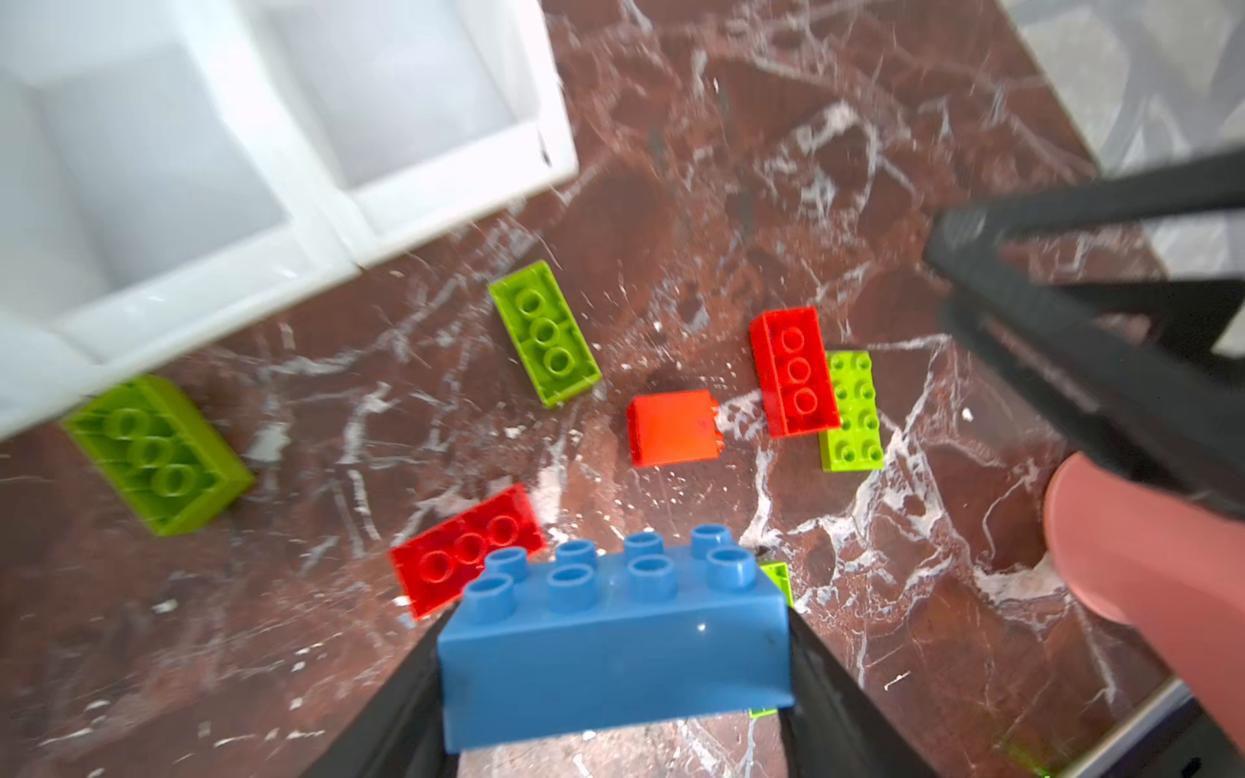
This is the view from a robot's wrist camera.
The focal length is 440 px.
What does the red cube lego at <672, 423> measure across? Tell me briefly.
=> About 4.2 cm.
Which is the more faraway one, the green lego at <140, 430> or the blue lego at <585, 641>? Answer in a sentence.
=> The green lego lies farther out.
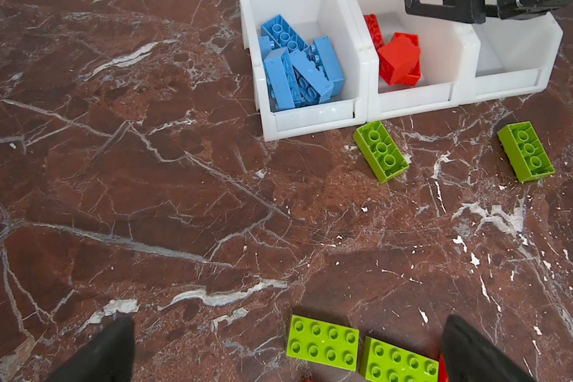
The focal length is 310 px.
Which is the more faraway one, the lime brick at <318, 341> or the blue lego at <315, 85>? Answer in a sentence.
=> The blue lego lies farther out.
